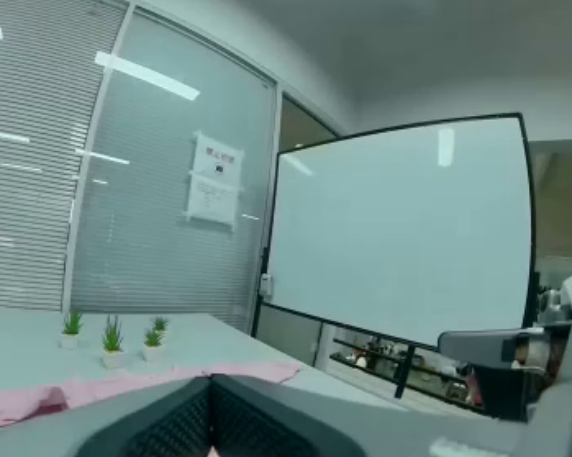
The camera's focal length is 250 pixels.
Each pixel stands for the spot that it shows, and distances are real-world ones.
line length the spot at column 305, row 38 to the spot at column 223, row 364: 2.64 metres
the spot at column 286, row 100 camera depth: 1.88 metres
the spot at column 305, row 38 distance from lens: 2.11 metres
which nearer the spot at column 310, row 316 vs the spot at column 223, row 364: the spot at column 223, row 364
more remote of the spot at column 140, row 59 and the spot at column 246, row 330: the spot at column 246, row 330
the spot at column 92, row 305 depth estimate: 0.82 metres
